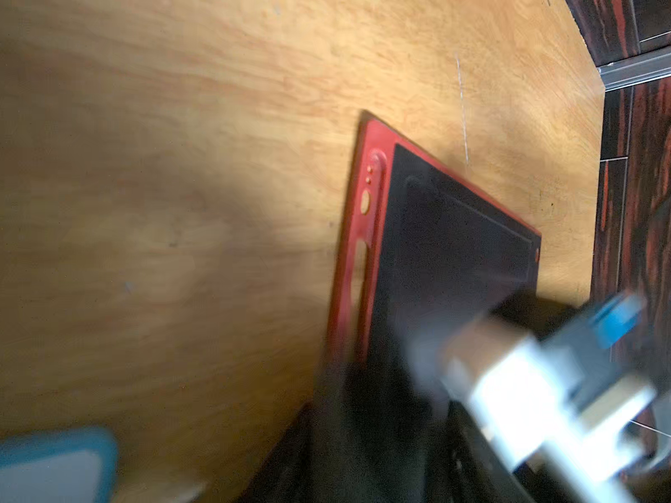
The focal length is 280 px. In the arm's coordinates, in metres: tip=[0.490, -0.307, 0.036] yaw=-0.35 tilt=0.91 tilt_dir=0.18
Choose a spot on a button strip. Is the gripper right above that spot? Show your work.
Button strip: pixel (367, 204)
Where the gripper would land: (348, 398)
Offset right in the picture: about 0.011 m
Offset up in the picture: about 0.067 m
Picture right, in the arm's axes = (cos(yaw), sin(yaw)) = (cos(-0.35), sin(-0.35)) = (0.939, -0.343)
Picture up, in the arm's axes = (-sin(yaw), cos(yaw)) = (0.343, 0.939)
Move = offset right * picture right + offset up * picture up = 0.011 * (0.939, -0.343) + 0.067 * (0.343, 0.939) = (0.033, 0.059) m
Goal = tip + move = (0.490, -0.307) + (0.033, 0.059) = (0.523, -0.248) m
Length of the move = sqrt(0.033^2 + 0.059^2) = 0.068 m
Lined up (within 0.02 m)? 0.068 >= 0.02, so no
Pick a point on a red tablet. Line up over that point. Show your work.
Red tablet: pixel (444, 245)
Where the gripper would land: (348, 398)
Offset right in the picture: about 0.062 m
Offset up in the picture: about 0.051 m
Picture right, in the arm's axes = (cos(yaw), sin(yaw)) = (cos(-0.35), sin(-0.35)) = (0.939, -0.343)
Picture up, in the arm's axes = (-sin(yaw), cos(yaw)) = (0.343, 0.939)
Move = offset right * picture right + offset up * picture up = 0.062 * (0.939, -0.343) + 0.051 * (0.343, 0.939) = (0.076, 0.027) m
Goal = tip + move = (0.490, -0.307) + (0.076, 0.027) = (0.566, -0.280) m
Length of the move = sqrt(0.076^2 + 0.027^2) = 0.081 m
Lined up before the move (within 0.02 m)? 0.081 >= 0.02, so no
